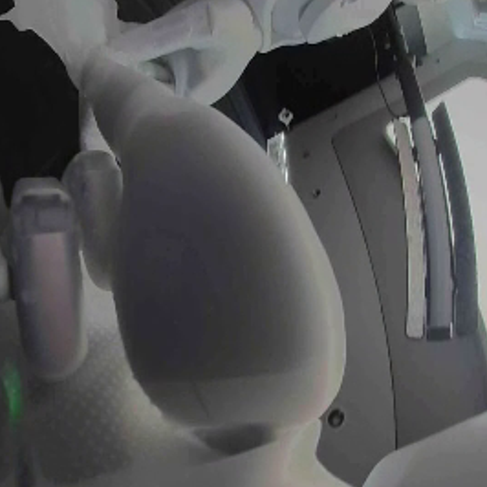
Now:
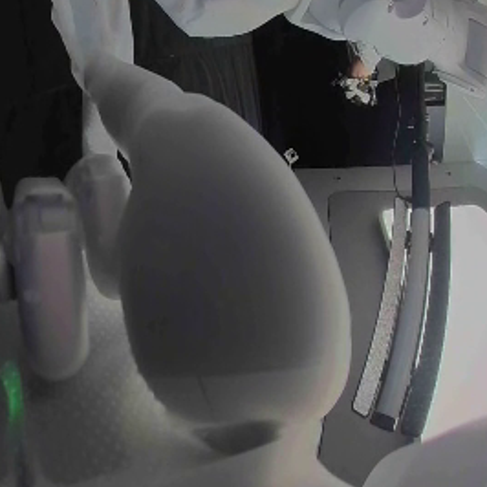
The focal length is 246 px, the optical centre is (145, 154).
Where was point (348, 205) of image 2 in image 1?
[351, 137]
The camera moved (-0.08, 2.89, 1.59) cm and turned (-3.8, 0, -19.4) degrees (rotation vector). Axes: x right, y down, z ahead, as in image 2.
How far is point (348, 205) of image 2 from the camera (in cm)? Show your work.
Match in image 1: (351, 137)
Lens distortion: too large to triangulate
Depth by eye ≈ 174.3 cm
